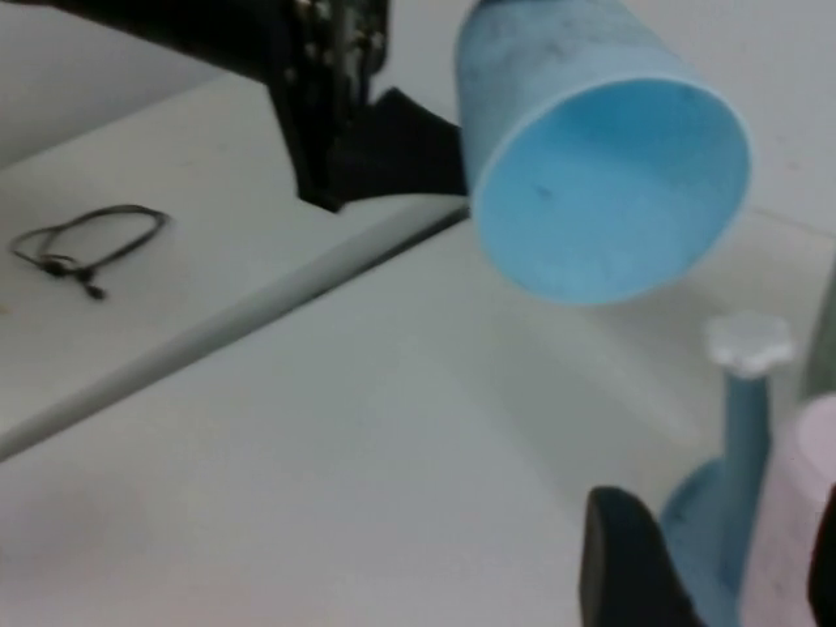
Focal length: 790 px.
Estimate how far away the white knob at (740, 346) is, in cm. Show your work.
True size ~ 3.4 cm
Endpoints: (707, 351), (792, 340)
Apparent size = sqrt((792 - 707)**2 + (351 - 340)**2) = 86 px
Depth = focal length * true size / apparent size = 790 * 3.4 / 86 = 31.2 cm
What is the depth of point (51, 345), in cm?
63.4
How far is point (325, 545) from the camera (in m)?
0.435
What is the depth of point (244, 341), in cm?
61.8
